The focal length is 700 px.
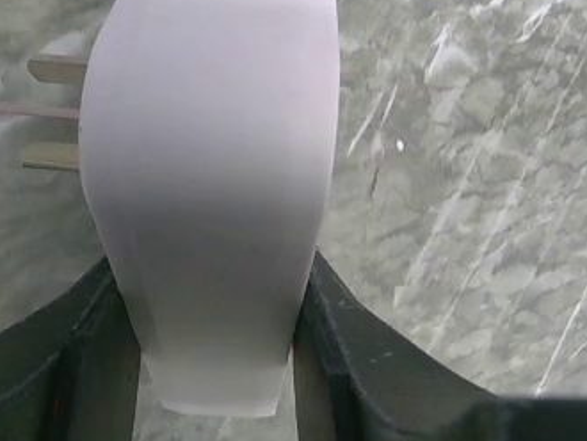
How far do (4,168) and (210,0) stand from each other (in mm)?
105

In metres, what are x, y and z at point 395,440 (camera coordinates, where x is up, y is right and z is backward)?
(-0.014, 0.007, -0.047)

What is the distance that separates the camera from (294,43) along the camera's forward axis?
0.089 m

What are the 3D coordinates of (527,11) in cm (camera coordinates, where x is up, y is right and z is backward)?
(7.9, 8.8, -26.4)

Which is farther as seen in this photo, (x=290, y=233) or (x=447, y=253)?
(x=447, y=253)

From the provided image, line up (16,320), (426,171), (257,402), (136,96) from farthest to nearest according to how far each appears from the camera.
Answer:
(426,171), (16,320), (257,402), (136,96)

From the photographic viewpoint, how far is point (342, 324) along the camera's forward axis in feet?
0.327

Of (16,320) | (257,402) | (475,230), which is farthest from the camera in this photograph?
(475,230)

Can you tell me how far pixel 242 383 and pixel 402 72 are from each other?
5.26 inches

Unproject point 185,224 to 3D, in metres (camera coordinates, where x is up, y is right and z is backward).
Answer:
(0.000, -0.014, -0.091)

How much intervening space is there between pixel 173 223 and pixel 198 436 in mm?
155

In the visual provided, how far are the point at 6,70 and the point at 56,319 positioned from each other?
95 mm

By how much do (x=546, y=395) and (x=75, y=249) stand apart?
0.230 metres

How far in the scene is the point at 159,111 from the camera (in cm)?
8.2

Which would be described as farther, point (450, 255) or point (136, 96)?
point (450, 255)

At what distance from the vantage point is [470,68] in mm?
255

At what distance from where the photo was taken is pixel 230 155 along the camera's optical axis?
0.278 ft

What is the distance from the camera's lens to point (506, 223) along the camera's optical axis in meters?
0.286

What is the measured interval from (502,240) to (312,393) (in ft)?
0.668

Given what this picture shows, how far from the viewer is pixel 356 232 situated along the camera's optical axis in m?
0.244

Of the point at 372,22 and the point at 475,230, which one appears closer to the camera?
the point at 372,22

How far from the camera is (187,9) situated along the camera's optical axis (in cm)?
8.9

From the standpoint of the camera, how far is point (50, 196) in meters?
0.182
